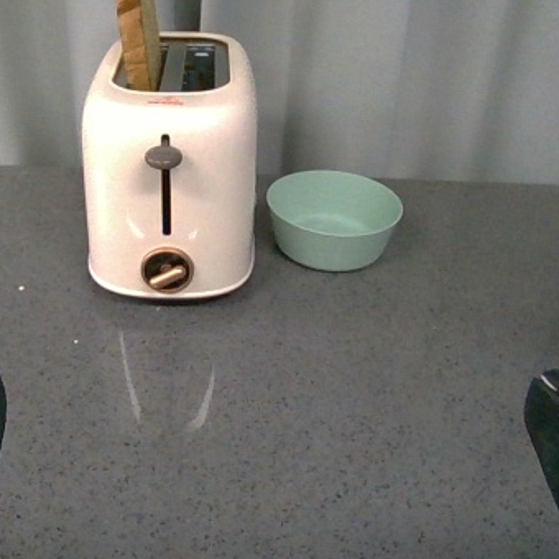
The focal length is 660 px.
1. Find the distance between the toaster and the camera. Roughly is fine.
Around 43cm.
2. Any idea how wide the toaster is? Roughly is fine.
Around 12cm.
